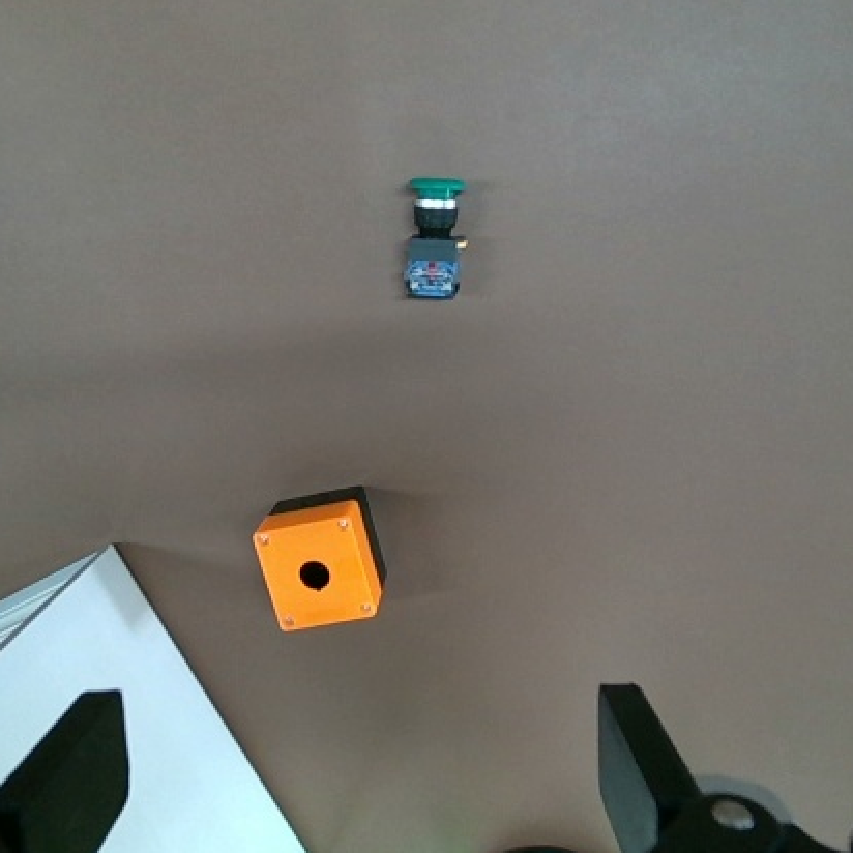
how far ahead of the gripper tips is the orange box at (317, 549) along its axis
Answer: The remaining forward travel before the fingers are even with the orange box at (317, 549) is 15 in.
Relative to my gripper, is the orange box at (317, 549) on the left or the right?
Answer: To reach the orange box at (317, 549), the hand has to go left.
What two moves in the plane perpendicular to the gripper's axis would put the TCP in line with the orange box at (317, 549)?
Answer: The sideways and vertical offset from the gripper's axis to the orange box at (317, 549) is 2 in left and 3 in down.
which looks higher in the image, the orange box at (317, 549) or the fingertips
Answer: In the image, the orange box at (317, 549) appears higher than the fingertips.
